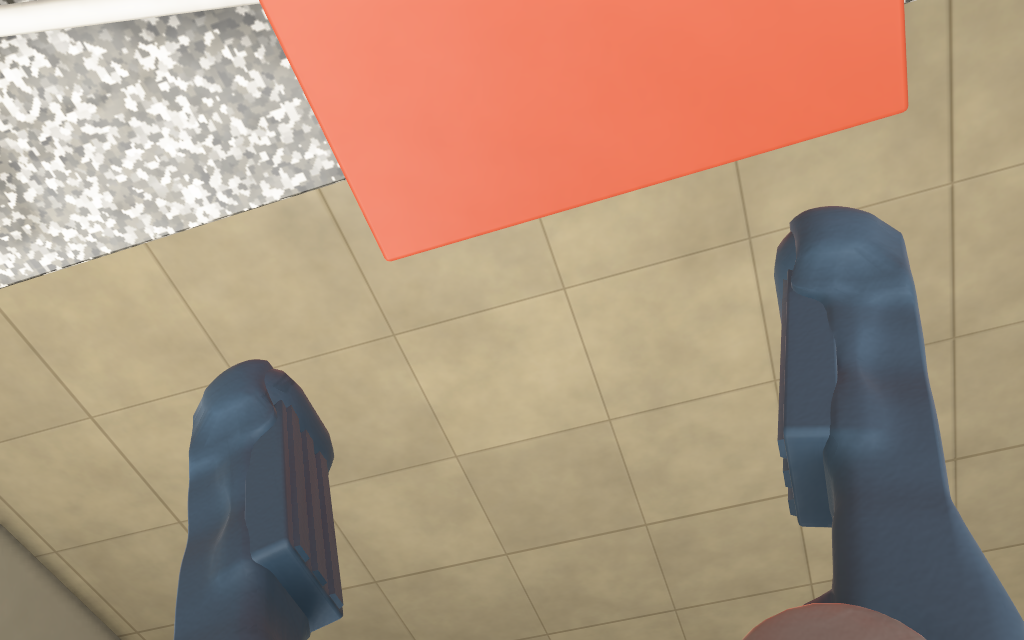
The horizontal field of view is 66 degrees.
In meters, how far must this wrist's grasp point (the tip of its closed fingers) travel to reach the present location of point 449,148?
0.131

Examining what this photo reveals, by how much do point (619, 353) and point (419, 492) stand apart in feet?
1.653

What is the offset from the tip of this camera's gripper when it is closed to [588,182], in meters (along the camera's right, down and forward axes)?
(0.020, -0.046, 0.122)

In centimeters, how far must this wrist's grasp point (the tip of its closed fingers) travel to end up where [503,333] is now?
120.8

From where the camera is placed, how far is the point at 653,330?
1.326 m

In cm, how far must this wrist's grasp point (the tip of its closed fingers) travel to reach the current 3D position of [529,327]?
120.1

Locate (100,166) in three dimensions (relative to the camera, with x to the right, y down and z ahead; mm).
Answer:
(-201, -75, 385)

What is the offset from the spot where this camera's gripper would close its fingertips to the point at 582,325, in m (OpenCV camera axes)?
(0.115, 0.006, 1.198)

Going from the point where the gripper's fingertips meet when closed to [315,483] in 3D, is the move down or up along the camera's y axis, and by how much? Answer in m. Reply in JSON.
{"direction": "down", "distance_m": 0.020}

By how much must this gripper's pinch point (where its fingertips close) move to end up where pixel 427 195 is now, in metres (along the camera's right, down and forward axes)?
(-0.030, -0.043, 0.125)

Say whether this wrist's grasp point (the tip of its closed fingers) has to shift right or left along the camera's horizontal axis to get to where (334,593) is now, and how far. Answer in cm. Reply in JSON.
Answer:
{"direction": "left", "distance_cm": 2.6}

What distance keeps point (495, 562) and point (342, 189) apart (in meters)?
0.893

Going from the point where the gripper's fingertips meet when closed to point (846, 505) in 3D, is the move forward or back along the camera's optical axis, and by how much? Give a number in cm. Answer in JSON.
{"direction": "back", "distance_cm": 4.8}

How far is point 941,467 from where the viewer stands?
74 mm

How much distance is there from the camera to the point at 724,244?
4.039 feet

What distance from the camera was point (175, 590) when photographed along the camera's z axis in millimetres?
1733

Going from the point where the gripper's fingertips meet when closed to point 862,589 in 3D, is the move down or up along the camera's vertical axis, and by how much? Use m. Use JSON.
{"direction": "down", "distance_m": 0.020}

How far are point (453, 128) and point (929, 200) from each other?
1.156 m

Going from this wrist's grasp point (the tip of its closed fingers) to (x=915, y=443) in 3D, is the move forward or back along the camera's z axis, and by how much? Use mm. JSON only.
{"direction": "back", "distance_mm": 46}

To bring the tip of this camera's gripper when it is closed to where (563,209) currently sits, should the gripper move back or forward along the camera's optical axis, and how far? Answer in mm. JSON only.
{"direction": "forward", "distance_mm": 128}
